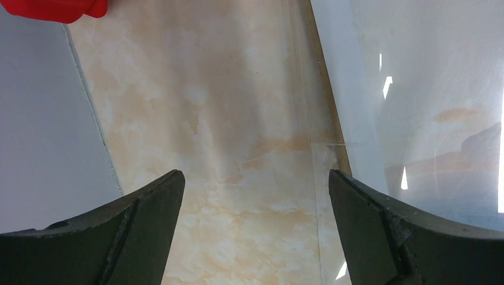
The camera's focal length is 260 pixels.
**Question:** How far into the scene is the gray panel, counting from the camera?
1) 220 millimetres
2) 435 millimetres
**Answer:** 1) 220 millimetres

